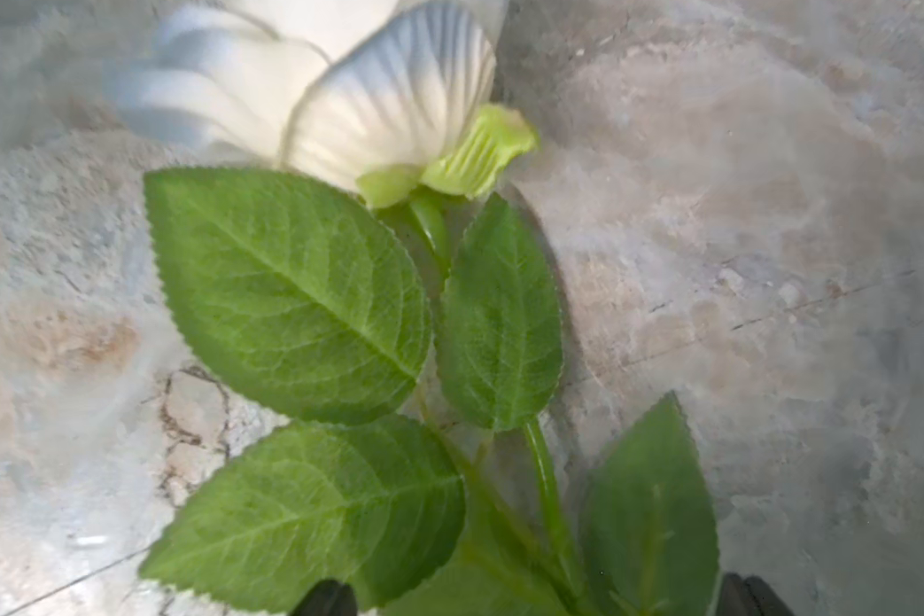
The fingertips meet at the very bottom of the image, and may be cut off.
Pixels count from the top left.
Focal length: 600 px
forward fingertip travel left to the white rose (m): 0.053
claw alignment to the white rose (m; count right and up as positive): -0.036, 0.070
